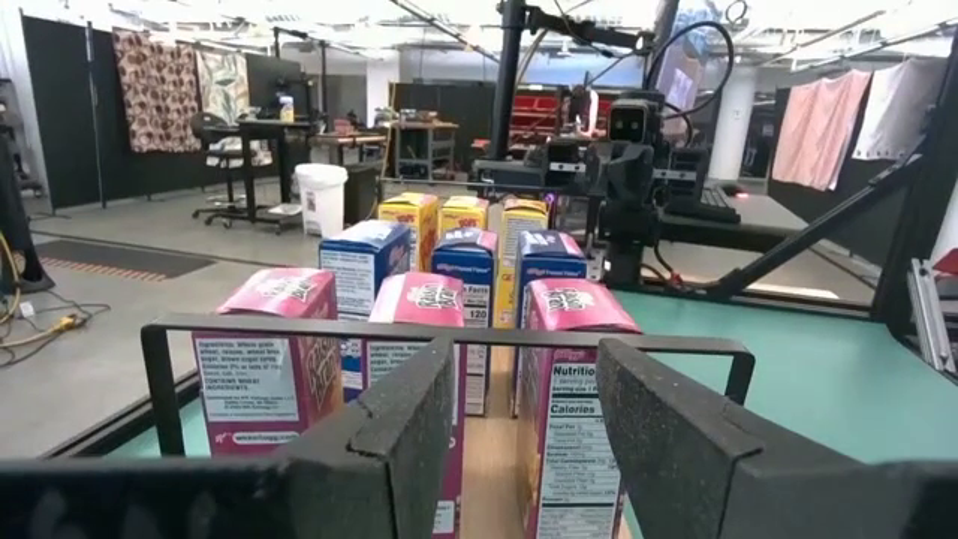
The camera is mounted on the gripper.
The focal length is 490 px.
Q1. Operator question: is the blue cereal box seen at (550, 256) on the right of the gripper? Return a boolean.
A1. True

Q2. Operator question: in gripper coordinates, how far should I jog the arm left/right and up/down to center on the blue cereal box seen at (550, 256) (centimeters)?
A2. 3.2 cm to the right; 4.1 cm down

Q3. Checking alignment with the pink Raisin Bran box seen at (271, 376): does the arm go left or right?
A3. Left

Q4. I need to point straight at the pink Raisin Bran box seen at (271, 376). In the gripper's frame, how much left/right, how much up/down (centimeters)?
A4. 9.5 cm to the left; 4.9 cm down

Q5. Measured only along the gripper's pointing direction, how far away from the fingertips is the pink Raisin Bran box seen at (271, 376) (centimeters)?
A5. 7.2 cm

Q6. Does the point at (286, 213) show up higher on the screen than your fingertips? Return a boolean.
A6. True

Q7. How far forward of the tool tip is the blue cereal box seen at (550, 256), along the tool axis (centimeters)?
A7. 20.4 cm

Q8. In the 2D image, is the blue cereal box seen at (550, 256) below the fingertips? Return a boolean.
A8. False

